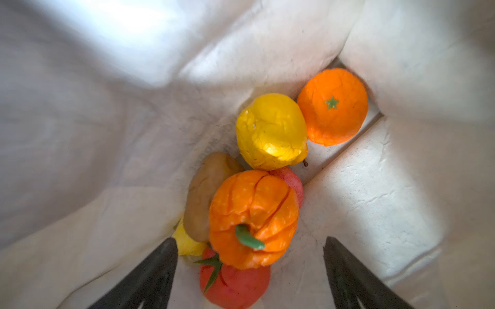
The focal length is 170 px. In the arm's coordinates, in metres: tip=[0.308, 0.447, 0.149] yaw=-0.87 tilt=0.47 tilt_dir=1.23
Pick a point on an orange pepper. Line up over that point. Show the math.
Orange pepper: at (255, 201)
Where the gripper would land: (257, 226)
Error right in the image ≈ -0.002 m
Error up in the image ≈ 0.015 m
Image right, in the arm's axes = (cos(yaw), sin(yaw)) = (cos(-0.87), sin(-0.87)) = (0.645, -0.764)
Image up, in the arm's axes = (-sin(yaw), cos(yaw)) = (0.764, 0.645)
Move = error right · image right + error up · image up = -0.002 · (0.645, -0.764) + 0.015 · (0.764, 0.645) = (0.010, 0.011) m
New position = tip + move = (0.308, 0.447) + (0.010, 0.011) = (0.318, 0.458) m
Distance to move = √(0.010² + 0.011²) = 0.015 m
Lined up before moving (within 0.02 m)? 0.015 < 0.02, so yes
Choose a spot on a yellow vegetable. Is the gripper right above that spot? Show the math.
Yellow vegetable: at (270, 126)
Where the gripper would land: (257, 226)
Error right in the image ≈ 0.005 m
Error up in the image ≈ 0.065 m
Image right, in the arm's axes = (cos(yaw), sin(yaw)) = (cos(-0.87), sin(-0.87)) = (0.645, -0.764)
Image up, in the arm's axes = (-sin(yaw), cos(yaw)) = (0.764, 0.645)
Move = error right · image right + error up · image up = 0.005 · (0.645, -0.764) + 0.065 · (0.764, 0.645) = (0.053, 0.038) m
New position = tip + move = (0.308, 0.447) + (0.053, 0.038) = (0.361, 0.485) m
Distance to move = √(0.053² + 0.038²) = 0.065 m
Lined up (within 0.02 m)? 0.065 ≥ 0.02, so no
